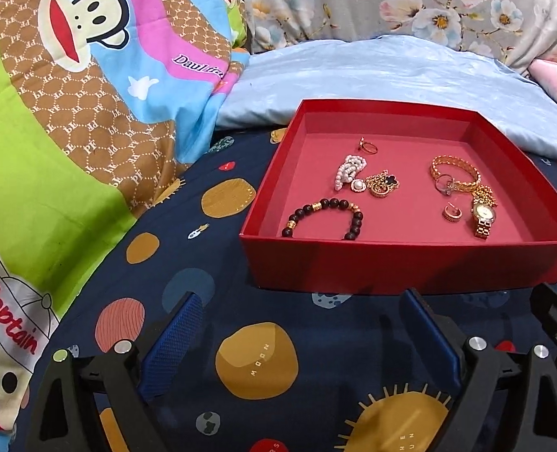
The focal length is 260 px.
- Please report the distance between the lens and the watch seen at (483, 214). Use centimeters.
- Close to 15.9 centimeters.
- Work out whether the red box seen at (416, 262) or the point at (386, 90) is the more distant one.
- The point at (386, 90), I'd say.
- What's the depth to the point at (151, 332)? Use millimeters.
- I'd say 80 millimeters.
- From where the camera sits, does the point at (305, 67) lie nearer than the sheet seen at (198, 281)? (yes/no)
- No.
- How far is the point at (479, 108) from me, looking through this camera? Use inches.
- The camera is 11.4 inches from the point at (479, 108).
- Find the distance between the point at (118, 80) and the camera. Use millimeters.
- Around 293 millimeters.
